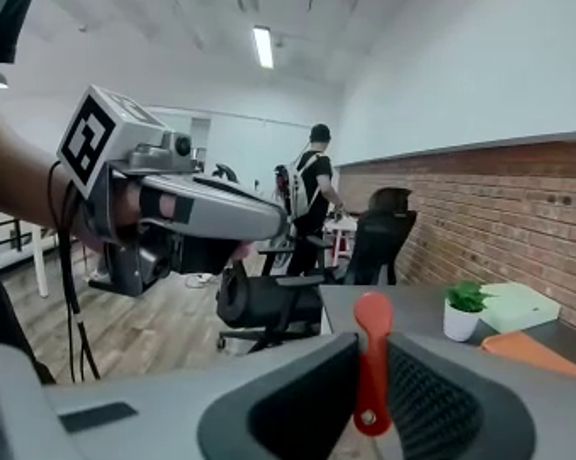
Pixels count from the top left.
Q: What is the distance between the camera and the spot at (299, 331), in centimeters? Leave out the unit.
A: 168.7
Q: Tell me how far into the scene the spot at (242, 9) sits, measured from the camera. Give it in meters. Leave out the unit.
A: 2.280
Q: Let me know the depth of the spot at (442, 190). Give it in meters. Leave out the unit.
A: 1.452
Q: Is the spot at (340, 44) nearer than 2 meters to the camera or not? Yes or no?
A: No.
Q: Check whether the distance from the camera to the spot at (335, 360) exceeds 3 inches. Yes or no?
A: Yes.
